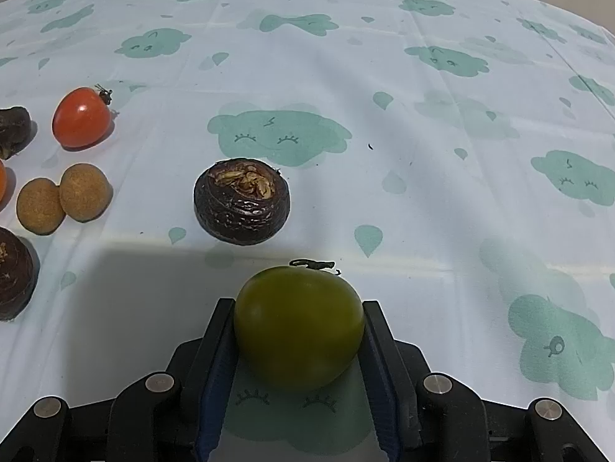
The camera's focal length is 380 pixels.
Looking at the image, the red tomato at (82, 120) is positioned relative to the green tomato at (299, 319) in this vertical direction: up.
Which way the green tomato at (299, 319) moves to reach the red tomato at (82, 120), left or right in the image: left.
the green tomato at (299, 319) is the destination; in depth from the camera, the red tomato at (82, 120) goes closer
